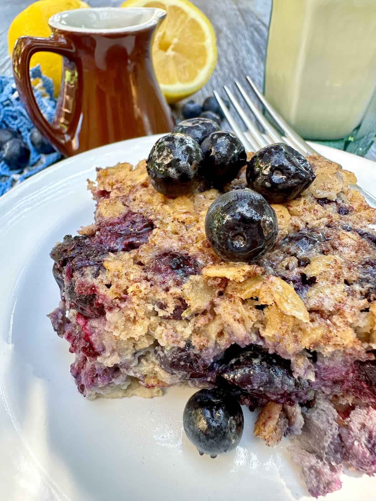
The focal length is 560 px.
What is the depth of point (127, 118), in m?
0.322
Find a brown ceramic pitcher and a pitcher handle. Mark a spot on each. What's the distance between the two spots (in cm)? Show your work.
Brown ceramic pitcher: pixel (97, 78), depth: about 30.6 cm
Pitcher handle: pixel (26, 95), depth: about 30.4 cm
Offset in the image plane: about 3.9 cm
Depth offset = 30.6 - 30.4 = 0.2 cm
Total distance = sqrt(offset in the image plane^2 + depth offset^2) = sqrt(3.9^2 + 0.2^2) = 3.9 cm
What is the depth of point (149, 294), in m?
0.213
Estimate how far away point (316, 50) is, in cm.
30.7
